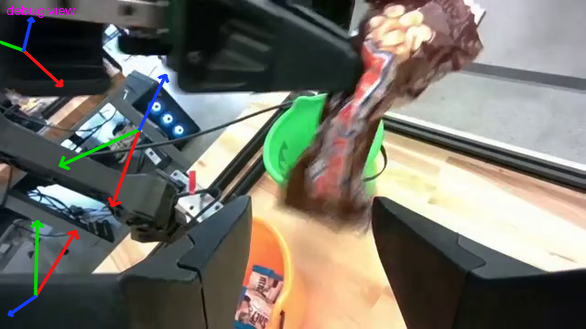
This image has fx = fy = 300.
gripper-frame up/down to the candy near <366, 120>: up: 3.4 cm
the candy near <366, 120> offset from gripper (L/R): right: 1.4 cm
